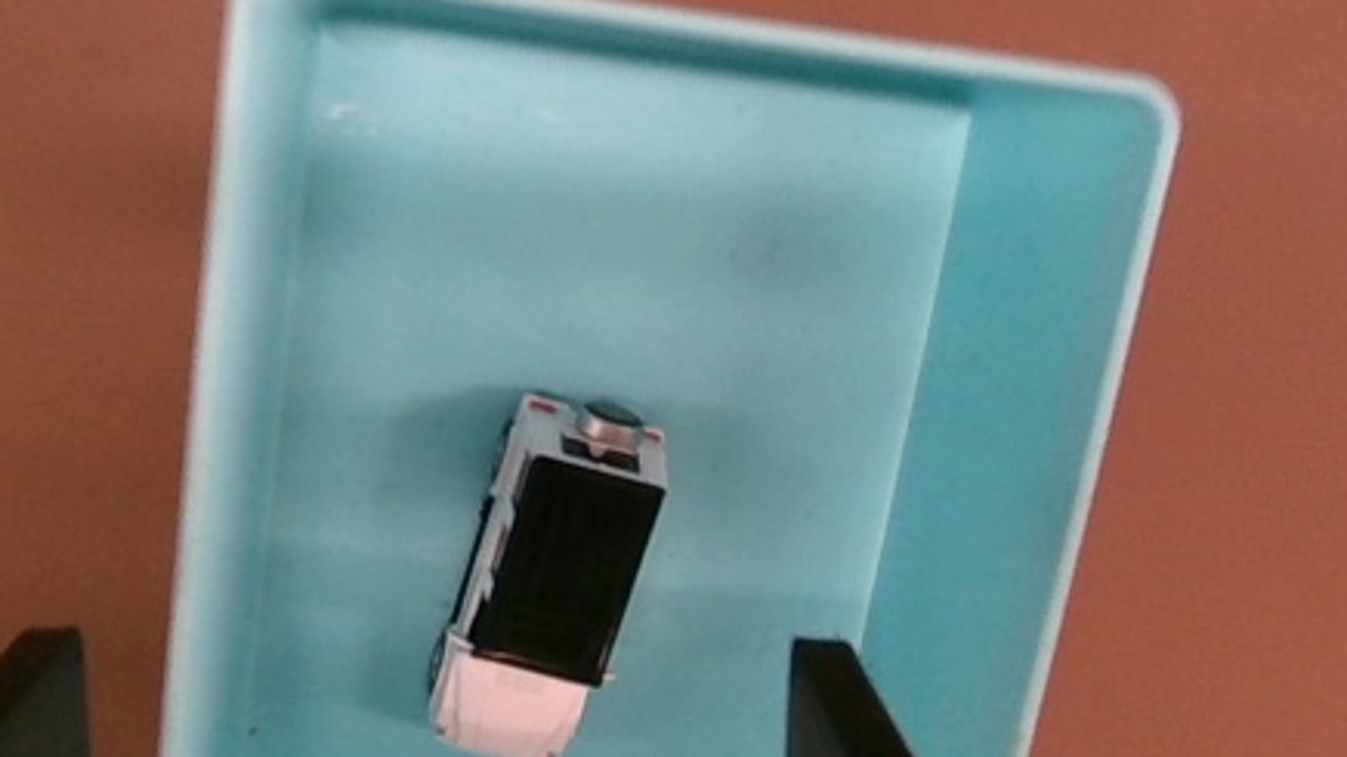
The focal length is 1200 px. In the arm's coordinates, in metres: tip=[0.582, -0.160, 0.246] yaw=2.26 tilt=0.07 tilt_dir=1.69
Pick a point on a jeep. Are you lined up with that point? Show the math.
Jeep: pixel (554, 579)
Going straight down, the gripper lands at: (444, 301)
Offset right in the picture ≈ 0.031 m
Offset up in the picture ≈ -0.074 m
Picture right, in the arm's axes = (cos(yaw), sin(yaw)) = (cos(2.26), sin(2.26)) = (-0.636, 0.772)
Picture up, in the arm's axes = (-sin(yaw), cos(yaw)) = (-0.772, -0.636)
Move = offset right · picture right + offset up · picture up = 0.031 · (-0.636, 0.772) + (-0.074) · (-0.772, -0.636) = (0.037, 0.071) m
Target = tip + move = (0.582, -0.160) + (0.037, 0.071) = (0.619, -0.089) m
Distance to move = √(0.037² + 0.071²) = 0.080 m
Lined up (within 0.02 m)? 0.080 ≥ 0.02, so no
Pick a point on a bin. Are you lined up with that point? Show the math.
Bin: pixel (1045, 384)
Going straight down, the gripper lands at: (444, 301)
Offset right in the picture ≈ 0.170 m
Offset up in the picture ≈ -0.011 m
Picture right, in the arm's axes = (cos(yaw), sin(yaw)) = (cos(2.26), sin(2.26)) = (-0.636, 0.772)
Picture up, in the arm's axes = (-sin(yaw), cos(yaw)) = (-0.772, -0.636)
Move = offset right · picture right + offset up · picture up = 0.170 · (-0.636, 0.772) + (-0.011) · (-0.772, -0.636) = (-0.100, 0.138) m
Target = tip + move = (0.582, -0.160) + (-0.100, 0.138) = (0.482, -0.022) m
Distance to move = √((-0.100)² + 0.138²) = 0.170 m
Lined up (within 0.02 m)? 0.170 ≥ 0.02, so no
